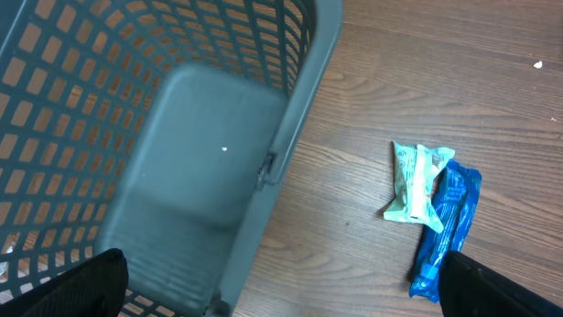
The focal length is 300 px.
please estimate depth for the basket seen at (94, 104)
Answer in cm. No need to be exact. 37 cm
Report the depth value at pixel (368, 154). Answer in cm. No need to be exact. 46 cm
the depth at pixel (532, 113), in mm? 441 mm
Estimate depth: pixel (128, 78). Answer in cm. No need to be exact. 41 cm
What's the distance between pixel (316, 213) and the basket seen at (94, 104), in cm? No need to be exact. 34 cm
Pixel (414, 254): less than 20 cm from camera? no
